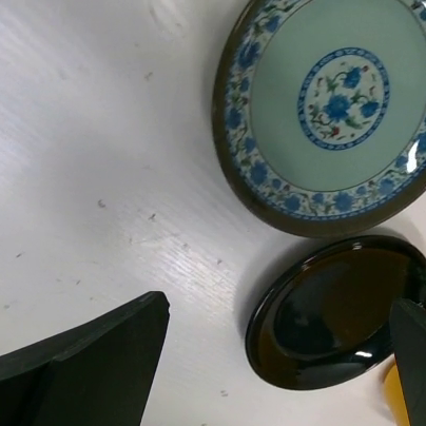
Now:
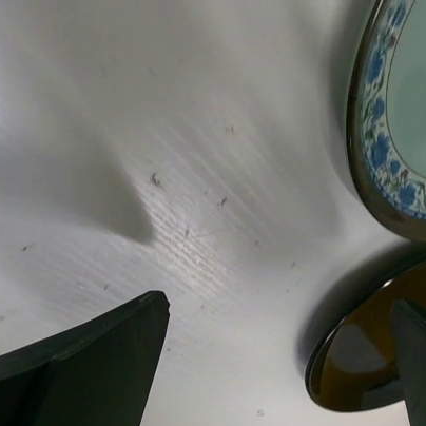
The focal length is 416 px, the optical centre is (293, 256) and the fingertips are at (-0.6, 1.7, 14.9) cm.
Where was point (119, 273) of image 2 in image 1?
[86, 272]
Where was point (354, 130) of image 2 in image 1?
[227, 161]
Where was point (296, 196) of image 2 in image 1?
[208, 209]
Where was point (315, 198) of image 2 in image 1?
[223, 210]
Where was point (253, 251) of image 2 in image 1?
[184, 252]
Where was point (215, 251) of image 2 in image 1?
[155, 253]
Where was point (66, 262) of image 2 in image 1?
[47, 264]
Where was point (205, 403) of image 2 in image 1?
[173, 381]
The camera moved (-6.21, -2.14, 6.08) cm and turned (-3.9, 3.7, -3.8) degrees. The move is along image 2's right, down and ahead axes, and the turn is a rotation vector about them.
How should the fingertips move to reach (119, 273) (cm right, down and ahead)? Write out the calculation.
In image 1: (86, 272)
Lens distortion: small
Corrected for the turn = (86, 272) rotated by (3.9, -3.7, 3.8) degrees = (51, 229)
Disparity in x = 51 − 119 = -68 px
Pixels from centre = 51 − 293 = -242 px
Depth = (focal length × move right − pixels from centre × move ahead) ÷ disparity = (416 × (-6.21) − (-242) × 6.08) ÷ (-68) = (-2583.36 − (-1471.36)) ÷ (-68) = -1112 ÷ (-68) = 16.4 cm
Right of the camera = (x − centre x) × depth ÷ focal length = (119 − 293) × 16.4 ÷ 416 = -6.9 cm
Down from the camera = (y − centre y) × depth ÷ focal length = (273 − 256) × 16.4 ÷ 416 = 0.7 cm
Offset = (right, down, depth) − fingertips = (-6.9, 0.7, 16.4) − (-0.6, 1.7, 14.9) = (-6.3, -1.0, 1.5) cm
Would closing now pinch that exact spot? no
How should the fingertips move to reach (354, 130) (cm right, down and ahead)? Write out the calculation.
In image 1: (227, 161)
Lens distortion: small
Corrected for the turn = (227, 161) rotated by (3.9, -3.7, 3.8) degrees = (205, 124)
Disparity in x = 205 − 354 = -149 px
Pixels from centre = 205 − 293 = -88 px
Depth = (focal length × move right − pixels from centre × move ahead) ÷ disparity = (416 × (-6.21) − (-88) × 6.08) ÷ (-149) = (-2583.36 − (-535.04)) ÷ (-149) = -2048.32 ÷ (-149) = 13.7 cm
Right of the camera = (x − centre x) × depth ÷ focal length = (354 − 293) × 13.7 ÷ 416 = 2.0 cm
Down from the camera = (y − centre y) × depth ÷ focal length = (130 − 256) × 13.7 ÷ 416 = -4.1 cm
Offset = (right, down, depth) − fingertips = (2.0, -4.1, 13.7) − (-0.6, 1.7, 14.9) = (2.6, -5.8, -1.2) cm
Would closing now pinch that exact spot? no
